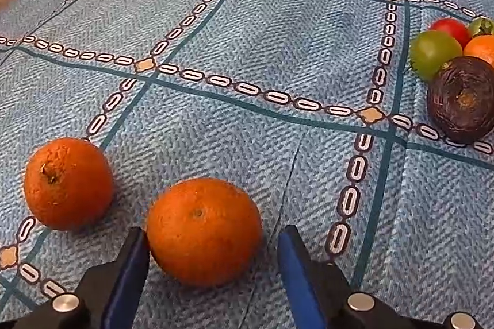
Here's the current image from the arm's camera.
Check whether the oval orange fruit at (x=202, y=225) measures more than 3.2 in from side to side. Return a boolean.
false

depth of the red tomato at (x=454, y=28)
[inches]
About 6.3 in.

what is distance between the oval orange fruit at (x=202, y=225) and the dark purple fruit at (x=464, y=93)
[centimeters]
13.1 cm

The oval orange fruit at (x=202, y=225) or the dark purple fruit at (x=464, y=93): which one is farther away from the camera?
Farther: the dark purple fruit

